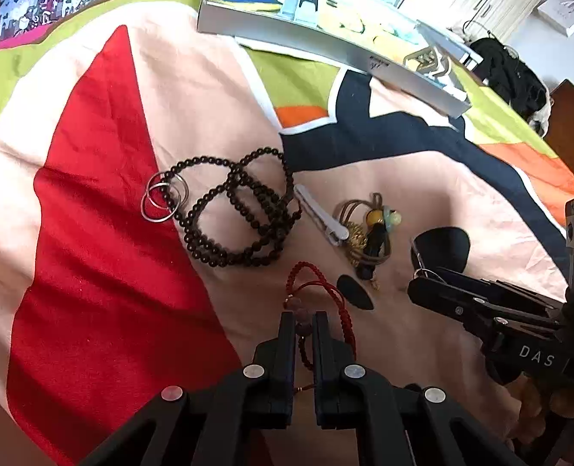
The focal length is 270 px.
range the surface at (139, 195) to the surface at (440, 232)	265 millimeters
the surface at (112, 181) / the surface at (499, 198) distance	413 millimeters
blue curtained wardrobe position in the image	blue curtained wardrobe not visible
